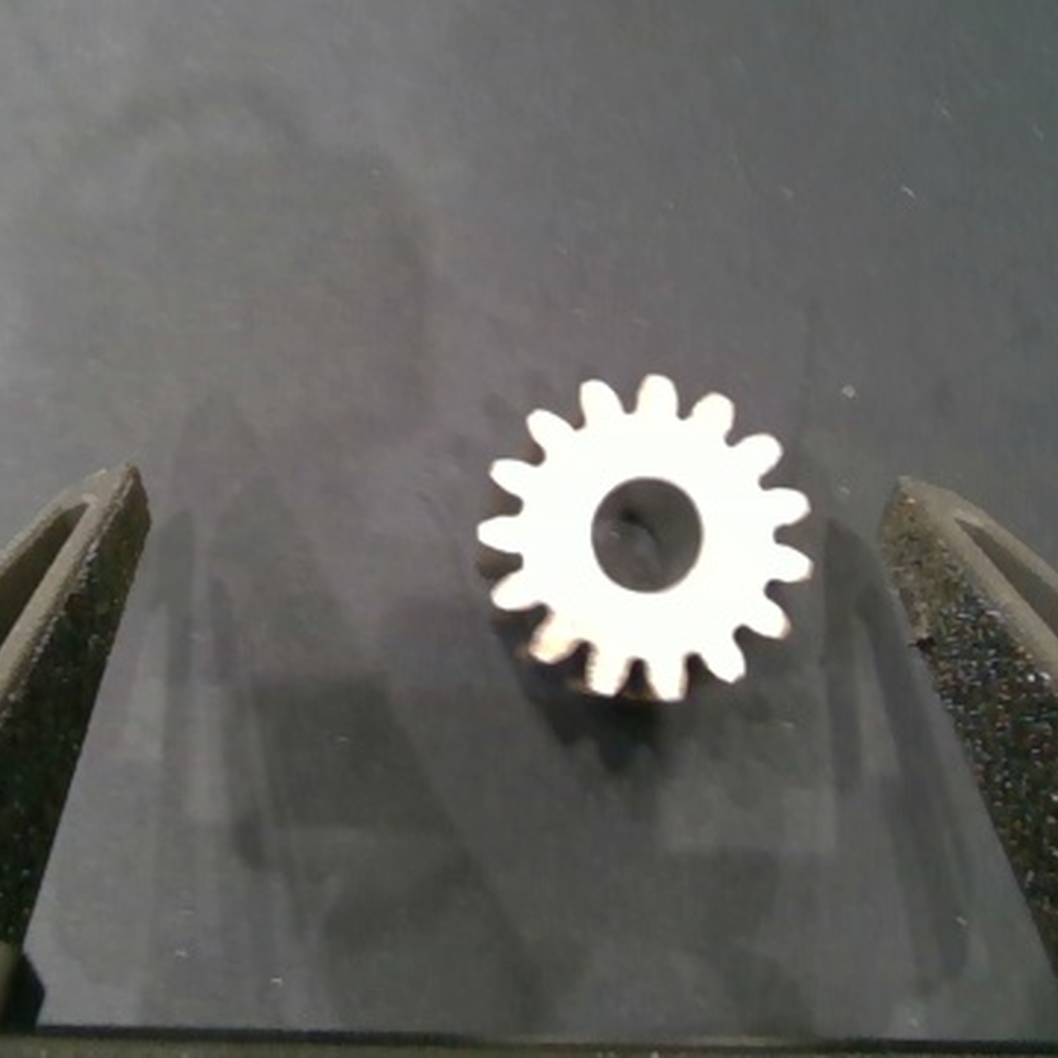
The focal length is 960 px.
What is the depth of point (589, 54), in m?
0.162
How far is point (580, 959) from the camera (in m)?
0.142
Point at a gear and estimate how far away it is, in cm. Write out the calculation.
Position in the image: (642, 451)
Endpoints: (637, 389), (651, 692)
Size in pixels = √((651 - 637)² + (692 - 389)²) = 303 px
True size ≈ 4.2 cm
Distance from the camera = focal length × true size / size in pixels = 960 × 4.2 / 303 = 13.3 cm
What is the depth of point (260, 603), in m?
0.149
